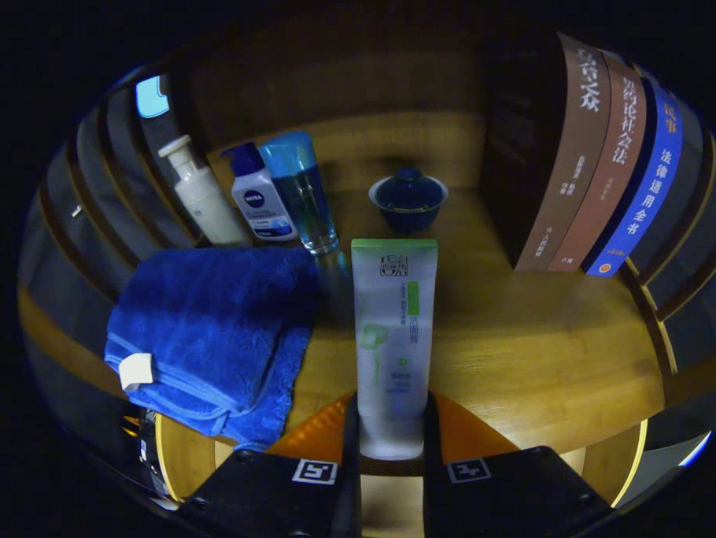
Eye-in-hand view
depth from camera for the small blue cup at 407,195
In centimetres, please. 21.3 centimetres
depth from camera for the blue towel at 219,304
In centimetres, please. 14.3 centimetres
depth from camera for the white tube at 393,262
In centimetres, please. 11.2 centimetres
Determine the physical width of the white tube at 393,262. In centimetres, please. 3.3 centimetres
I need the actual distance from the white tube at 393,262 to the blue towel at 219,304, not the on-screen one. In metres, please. 0.122 metres
